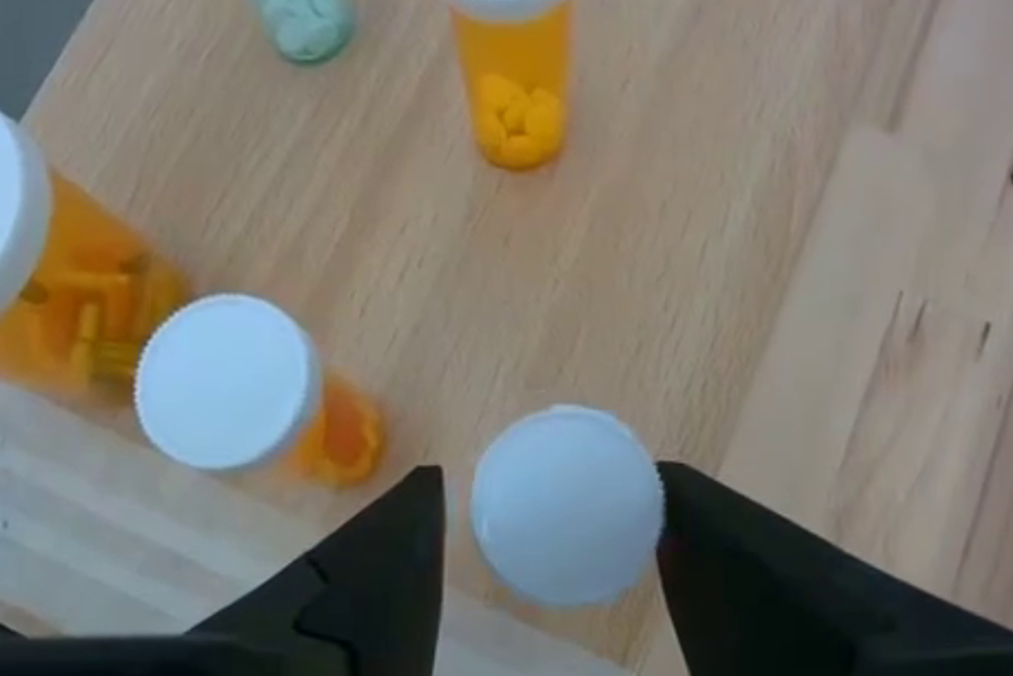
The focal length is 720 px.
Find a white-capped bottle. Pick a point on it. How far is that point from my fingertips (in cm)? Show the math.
Where the fingertips would meet: at (548, 498), depth ≈ 11.0 cm
White-capped bottle: at (566, 502), depth ≈ 8.8 cm
Ahead = object depth - fingertip depth = 8.8 - 11.0 = -2.2 cm
Right of the fingertips ≈ 0.0 cm
Down from the fingertips ≈ -0.3 cm
Straight-line distance = sqrt(ahead^2 + right^2 + down^2) = sqrt((-2.2)^2 + 0.0^2 + (-0.3)^2) = 2.2 cm
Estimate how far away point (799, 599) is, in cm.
6.5
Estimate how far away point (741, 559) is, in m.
0.076
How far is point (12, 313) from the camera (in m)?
0.122
